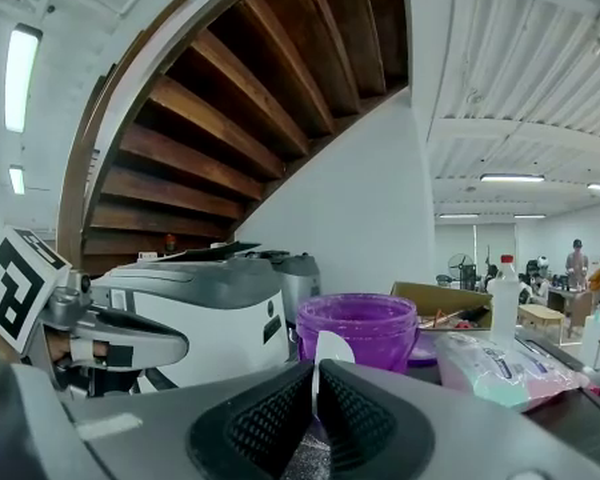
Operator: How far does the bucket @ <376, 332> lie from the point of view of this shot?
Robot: The bucket @ <376, 332> sits about 0.18 m away.
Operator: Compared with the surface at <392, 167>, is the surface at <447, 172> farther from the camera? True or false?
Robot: true
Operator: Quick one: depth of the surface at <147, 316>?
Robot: 0.41 m or so.
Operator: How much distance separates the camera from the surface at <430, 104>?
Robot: Looks like 1.34 m.
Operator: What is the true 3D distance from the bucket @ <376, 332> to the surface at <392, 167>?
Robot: Best guess: 1.59 m.
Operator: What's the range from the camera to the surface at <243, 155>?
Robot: I'd say 1.30 m.
